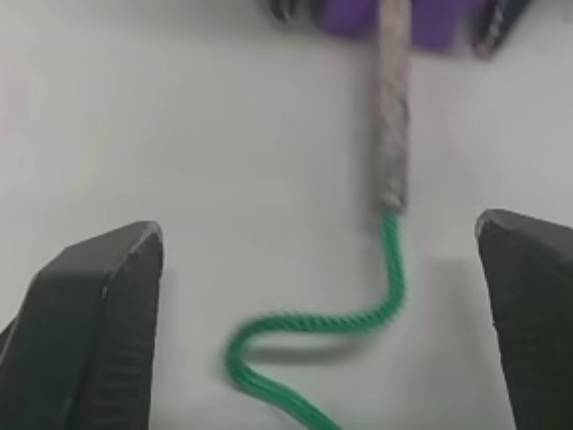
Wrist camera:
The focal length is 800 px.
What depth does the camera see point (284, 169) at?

0.121m

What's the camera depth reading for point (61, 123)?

0.125m

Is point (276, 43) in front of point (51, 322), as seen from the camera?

no

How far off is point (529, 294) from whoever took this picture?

0.084m

